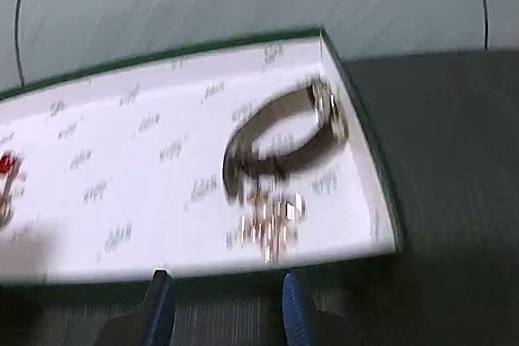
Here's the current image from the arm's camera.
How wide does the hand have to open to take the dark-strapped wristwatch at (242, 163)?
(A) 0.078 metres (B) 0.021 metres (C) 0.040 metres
(A)
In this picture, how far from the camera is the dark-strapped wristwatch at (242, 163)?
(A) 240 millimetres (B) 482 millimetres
(A)
